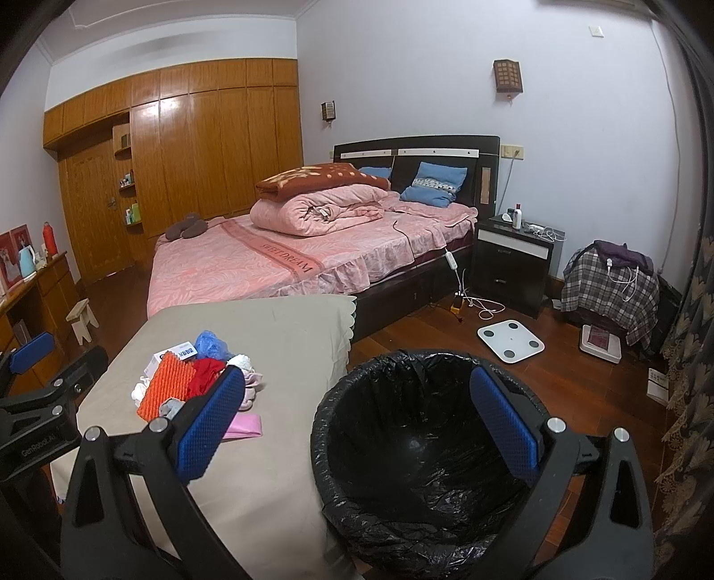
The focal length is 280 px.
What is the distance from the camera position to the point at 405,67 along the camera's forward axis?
1.73 meters

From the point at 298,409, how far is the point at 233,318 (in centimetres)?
33.1

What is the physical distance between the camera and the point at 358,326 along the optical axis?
1284mm

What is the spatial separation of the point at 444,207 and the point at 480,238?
1.141 ft

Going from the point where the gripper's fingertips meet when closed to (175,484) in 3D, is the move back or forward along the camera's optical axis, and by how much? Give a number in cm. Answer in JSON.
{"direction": "back", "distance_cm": 8.4}

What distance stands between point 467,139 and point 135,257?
150.31 inches

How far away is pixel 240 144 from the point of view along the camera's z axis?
9.357 ft

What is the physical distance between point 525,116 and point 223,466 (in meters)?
2.08

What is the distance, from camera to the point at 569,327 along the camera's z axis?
1222mm

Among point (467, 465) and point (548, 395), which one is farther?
point (548, 395)

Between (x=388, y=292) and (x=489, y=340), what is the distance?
56.0cm

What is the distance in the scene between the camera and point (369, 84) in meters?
2.10

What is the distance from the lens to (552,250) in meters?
1.14

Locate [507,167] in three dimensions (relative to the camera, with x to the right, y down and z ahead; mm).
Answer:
(994, -829, 1486)

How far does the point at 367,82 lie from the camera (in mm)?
2110

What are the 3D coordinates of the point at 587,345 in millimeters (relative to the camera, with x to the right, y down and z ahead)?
(1157, 270, 1002)

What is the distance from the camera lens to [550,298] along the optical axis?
149.9cm

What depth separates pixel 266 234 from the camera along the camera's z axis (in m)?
1.54

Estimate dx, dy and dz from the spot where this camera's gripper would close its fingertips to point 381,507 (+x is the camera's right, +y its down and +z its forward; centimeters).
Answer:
(2.6, 21.1, 11.4)

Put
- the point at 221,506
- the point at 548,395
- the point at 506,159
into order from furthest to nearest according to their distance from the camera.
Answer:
1. the point at 506,159
2. the point at 548,395
3. the point at 221,506

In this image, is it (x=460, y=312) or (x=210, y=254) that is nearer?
(x=210, y=254)

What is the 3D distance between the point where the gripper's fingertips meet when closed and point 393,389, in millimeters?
321

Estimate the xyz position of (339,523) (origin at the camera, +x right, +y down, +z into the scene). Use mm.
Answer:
(-18, 231, 201)

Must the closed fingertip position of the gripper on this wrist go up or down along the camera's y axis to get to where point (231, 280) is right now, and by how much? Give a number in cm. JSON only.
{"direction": "up", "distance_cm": 8.2}

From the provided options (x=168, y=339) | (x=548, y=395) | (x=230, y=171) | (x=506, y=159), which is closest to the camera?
(x=168, y=339)

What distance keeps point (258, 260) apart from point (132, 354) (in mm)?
725
